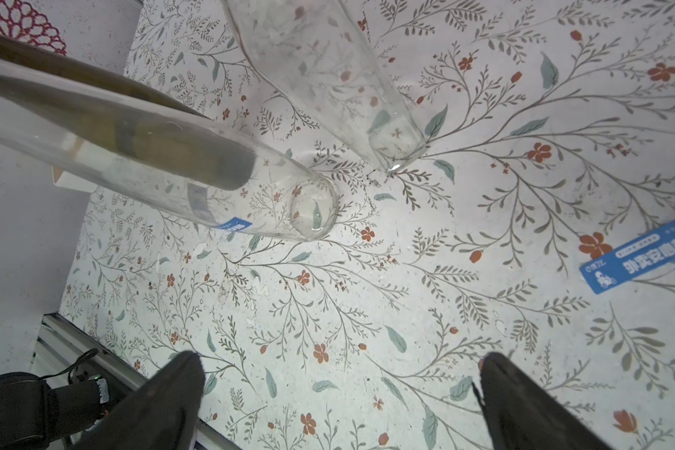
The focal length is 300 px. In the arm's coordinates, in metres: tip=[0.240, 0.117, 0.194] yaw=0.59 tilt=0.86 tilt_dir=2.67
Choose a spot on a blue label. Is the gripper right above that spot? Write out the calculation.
Blue label: at (651, 250)
Spot straight below the gripper: (452, 320)
Offset right in the picture ≈ 0.133 m
Offset up in the picture ≈ 0.048 m
Picture right, in the arm's axes = (cos(yaw), sin(yaw)) = (cos(0.59), sin(0.59)) = (0.831, 0.556)
Picture up, in the arm's axes = (-sin(yaw), cos(yaw)) = (-0.556, 0.831)
Move = offset right · picture right + offset up · picture up = 0.133 · (0.831, 0.556) + 0.048 · (-0.556, 0.831) = (0.084, 0.114) m
Goal = tip + move = (0.240, 0.117) + (0.084, 0.114) = (0.324, 0.231) m
Distance to move = √(0.084² + 0.114²) = 0.142 m
Lined up (within 0.02 m)? 0.142 ≥ 0.02, so no
